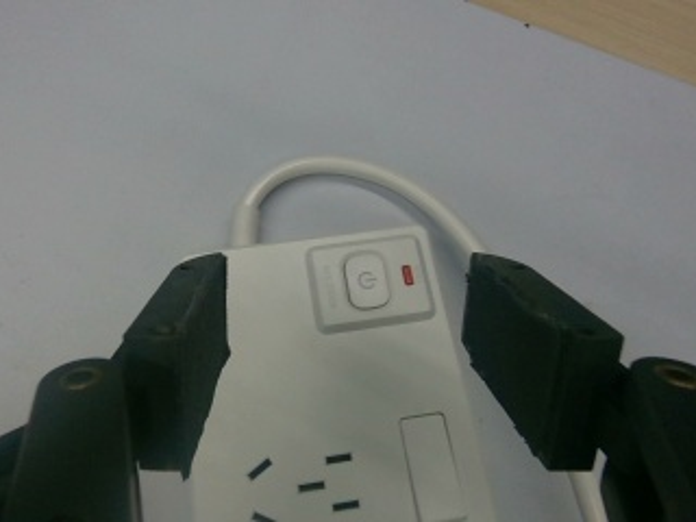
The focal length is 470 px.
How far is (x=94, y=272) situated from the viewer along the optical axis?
17.0 centimetres

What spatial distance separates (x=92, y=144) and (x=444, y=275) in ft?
0.500

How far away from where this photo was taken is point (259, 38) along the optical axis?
0.696 ft

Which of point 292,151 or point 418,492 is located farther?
point 292,151

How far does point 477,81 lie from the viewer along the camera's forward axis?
214 mm

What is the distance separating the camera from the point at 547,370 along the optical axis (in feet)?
0.253

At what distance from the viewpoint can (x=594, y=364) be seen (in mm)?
73

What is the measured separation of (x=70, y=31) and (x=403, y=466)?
228 millimetres

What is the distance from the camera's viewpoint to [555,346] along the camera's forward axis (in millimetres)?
76

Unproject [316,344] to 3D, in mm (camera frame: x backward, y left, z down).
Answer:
(-145, 10, 26)

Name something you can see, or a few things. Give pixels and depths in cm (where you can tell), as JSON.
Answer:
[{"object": "power button", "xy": [366, 283], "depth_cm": 15.1}, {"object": "white power strip", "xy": [333, 433], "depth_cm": 13.8}, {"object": "white cable", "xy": [322, 168]}]

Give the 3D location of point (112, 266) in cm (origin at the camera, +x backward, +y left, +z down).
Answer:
(-17.1, 9.0, 0.2)

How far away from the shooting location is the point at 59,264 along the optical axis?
6.66 inches

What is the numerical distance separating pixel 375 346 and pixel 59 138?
0.511ft

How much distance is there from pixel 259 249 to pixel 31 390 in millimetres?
95

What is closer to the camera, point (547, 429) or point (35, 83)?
point (547, 429)

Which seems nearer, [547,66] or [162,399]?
[162,399]

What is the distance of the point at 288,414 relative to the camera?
13.8 cm
